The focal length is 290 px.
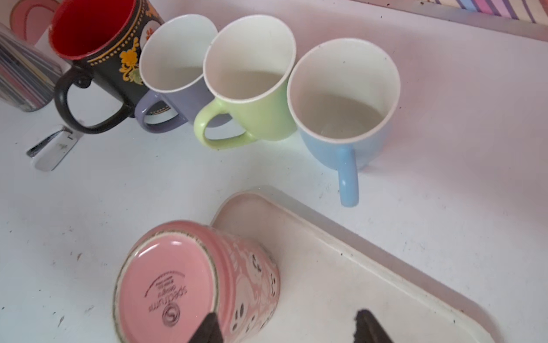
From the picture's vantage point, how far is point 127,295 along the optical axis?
192 millimetres

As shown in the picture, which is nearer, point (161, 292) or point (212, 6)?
point (161, 292)

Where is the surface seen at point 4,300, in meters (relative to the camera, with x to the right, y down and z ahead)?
(-0.318, 0.142, 0.359)

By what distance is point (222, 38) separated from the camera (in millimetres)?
259

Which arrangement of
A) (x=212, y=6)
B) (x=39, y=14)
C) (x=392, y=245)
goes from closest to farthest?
1. (x=392, y=245)
2. (x=212, y=6)
3. (x=39, y=14)

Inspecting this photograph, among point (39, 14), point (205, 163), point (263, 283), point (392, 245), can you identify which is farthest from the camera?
point (39, 14)

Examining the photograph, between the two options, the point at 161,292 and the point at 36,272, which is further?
the point at 36,272

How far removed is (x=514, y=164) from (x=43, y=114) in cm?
59.1

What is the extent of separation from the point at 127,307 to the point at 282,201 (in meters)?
0.16

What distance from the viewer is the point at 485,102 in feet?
0.93

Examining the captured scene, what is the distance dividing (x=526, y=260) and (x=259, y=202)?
0.784 feet

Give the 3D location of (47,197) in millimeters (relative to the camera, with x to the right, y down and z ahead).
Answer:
(-293, 31, 388)

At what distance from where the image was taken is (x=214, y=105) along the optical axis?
24.8 centimetres

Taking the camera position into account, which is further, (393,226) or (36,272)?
(36,272)

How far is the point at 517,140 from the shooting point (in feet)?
0.87

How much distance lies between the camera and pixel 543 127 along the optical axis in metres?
0.26

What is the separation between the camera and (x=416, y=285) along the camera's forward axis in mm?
253

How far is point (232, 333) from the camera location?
0.19 metres

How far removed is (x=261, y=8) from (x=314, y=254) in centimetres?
31.1

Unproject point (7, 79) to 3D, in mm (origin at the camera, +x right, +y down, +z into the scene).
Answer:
(-354, -115, 394)

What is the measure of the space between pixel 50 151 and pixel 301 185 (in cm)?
32.6

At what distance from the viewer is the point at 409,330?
0.24 metres

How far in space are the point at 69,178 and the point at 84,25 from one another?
7.09 inches
